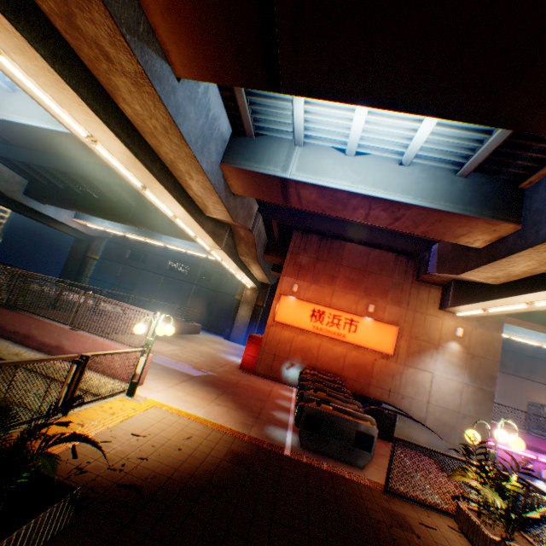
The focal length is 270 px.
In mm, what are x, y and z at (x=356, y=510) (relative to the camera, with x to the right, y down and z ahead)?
(1552, 4433, 5094)

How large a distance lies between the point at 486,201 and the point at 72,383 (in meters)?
11.9

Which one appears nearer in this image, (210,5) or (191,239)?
(210,5)

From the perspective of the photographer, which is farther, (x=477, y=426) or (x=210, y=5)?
(x=477, y=426)

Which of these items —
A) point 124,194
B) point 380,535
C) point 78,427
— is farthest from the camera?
point 124,194

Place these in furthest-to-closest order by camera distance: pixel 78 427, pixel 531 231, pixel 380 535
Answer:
pixel 531 231
pixel 78 427
pixel 380 535

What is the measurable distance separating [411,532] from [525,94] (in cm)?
787

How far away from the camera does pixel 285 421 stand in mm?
8828

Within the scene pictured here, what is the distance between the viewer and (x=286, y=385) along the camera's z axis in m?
14.7

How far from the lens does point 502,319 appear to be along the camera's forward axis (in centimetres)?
1462

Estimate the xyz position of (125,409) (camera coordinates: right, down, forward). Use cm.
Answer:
(-342, 318, 635)

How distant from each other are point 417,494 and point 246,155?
10.8 meters

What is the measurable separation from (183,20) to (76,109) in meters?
3.20

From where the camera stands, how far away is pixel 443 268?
12375mm

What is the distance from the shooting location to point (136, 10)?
4844 millimetres

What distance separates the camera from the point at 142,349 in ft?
24.5

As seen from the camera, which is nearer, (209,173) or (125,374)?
(125,374)

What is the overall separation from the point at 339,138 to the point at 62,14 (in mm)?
7161

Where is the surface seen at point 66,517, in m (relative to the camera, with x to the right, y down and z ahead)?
(-2.30, 2.72, 3.04)

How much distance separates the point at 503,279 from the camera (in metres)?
10.1

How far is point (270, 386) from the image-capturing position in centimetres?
1341

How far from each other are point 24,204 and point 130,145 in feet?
81.8

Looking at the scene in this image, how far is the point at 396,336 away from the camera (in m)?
14.8
